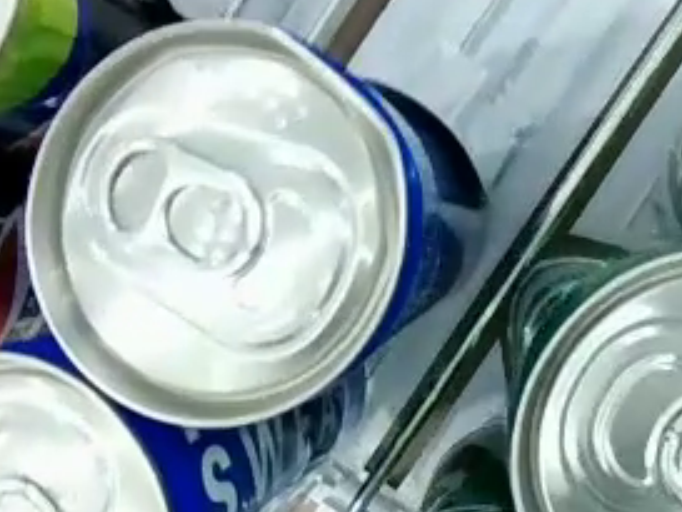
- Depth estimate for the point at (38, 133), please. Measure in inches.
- About 6.5 in.
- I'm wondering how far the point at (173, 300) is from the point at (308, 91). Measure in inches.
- About 1.2 in.
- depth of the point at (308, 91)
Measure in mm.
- About 113 mm.
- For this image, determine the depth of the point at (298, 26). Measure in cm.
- About 25.0 cm.
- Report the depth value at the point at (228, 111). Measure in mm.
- About 114 mm.
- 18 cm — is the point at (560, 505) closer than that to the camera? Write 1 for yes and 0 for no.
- 1
